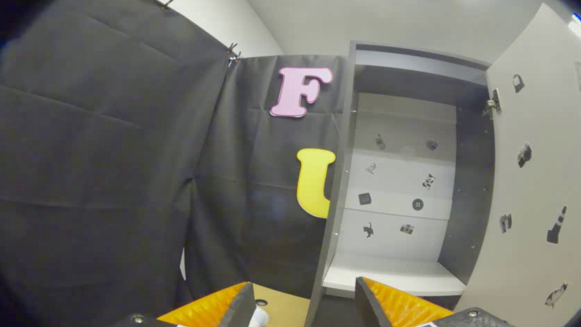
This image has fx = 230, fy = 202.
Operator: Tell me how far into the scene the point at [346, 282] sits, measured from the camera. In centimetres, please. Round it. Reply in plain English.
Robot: The camera is separated from the point at [346, 282] by 44 cm.
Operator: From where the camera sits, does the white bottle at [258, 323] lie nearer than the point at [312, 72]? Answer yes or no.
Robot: yes
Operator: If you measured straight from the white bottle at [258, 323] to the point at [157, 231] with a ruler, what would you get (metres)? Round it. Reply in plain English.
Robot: A straight line from the white bottle at [258, 323] to the point at [157, 231] would be 0.67 m long.
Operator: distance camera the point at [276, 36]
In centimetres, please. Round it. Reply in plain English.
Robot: The distance from the camera to the point at [276, 36] is 254 cm.
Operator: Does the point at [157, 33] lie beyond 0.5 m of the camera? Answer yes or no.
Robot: yes
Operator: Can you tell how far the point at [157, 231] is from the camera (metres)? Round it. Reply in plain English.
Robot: The point at [157, 231] has a depth from the camera of 0.88 m.
